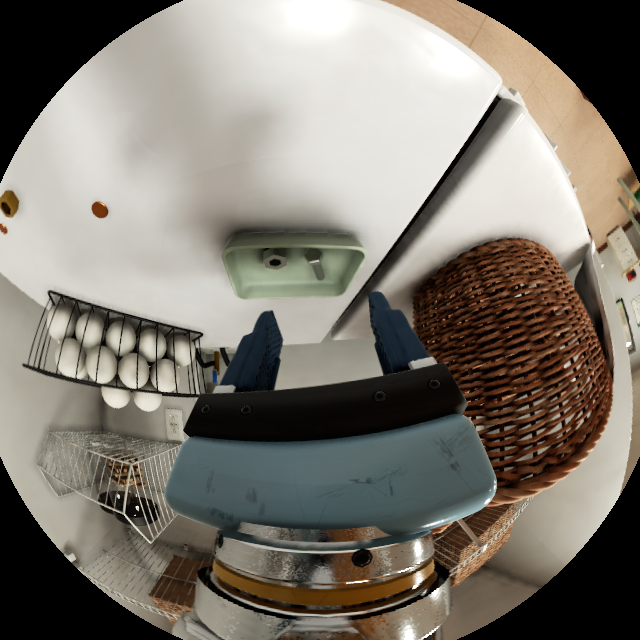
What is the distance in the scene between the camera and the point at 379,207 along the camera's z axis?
0.545 feet

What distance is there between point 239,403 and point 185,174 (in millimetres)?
157

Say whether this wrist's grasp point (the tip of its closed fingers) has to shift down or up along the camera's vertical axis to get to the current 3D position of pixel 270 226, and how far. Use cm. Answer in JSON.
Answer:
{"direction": "up", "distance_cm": 8.4}

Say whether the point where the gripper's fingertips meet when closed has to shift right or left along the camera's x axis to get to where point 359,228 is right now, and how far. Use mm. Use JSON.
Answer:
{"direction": "right", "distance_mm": 37}

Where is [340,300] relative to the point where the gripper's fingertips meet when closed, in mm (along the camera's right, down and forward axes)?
(32, -31, 190)

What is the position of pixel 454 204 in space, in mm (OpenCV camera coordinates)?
(146, -125, 170)

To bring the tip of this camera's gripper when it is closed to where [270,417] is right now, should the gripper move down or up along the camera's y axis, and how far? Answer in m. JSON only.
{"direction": "down", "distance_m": 0.032}

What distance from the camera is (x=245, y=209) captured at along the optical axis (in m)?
0.152

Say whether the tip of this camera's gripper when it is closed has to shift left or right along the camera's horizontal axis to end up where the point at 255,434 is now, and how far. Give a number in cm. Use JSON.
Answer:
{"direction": "left", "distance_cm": 2.1}

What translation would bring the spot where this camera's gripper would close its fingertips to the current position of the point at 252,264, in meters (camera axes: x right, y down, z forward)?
(-0.077, -0.060, 0.065)

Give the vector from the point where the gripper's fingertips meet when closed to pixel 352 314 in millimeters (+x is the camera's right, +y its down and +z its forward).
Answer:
(70, -11, 308)

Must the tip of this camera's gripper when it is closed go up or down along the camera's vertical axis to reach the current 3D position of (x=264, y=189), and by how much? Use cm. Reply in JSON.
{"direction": "up", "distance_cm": 9.9}

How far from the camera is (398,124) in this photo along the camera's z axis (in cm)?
9.0

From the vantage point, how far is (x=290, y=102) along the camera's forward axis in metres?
0.074

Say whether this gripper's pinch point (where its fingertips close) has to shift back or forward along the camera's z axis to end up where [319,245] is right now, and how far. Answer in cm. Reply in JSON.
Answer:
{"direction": "forward", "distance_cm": 2.3}

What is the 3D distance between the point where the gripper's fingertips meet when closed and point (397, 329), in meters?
0.066

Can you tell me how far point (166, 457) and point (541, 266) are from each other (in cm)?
108.7

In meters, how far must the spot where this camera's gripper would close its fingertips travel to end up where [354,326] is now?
0.377

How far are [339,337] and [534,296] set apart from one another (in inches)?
19.42

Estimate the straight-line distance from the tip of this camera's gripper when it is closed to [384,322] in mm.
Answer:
56
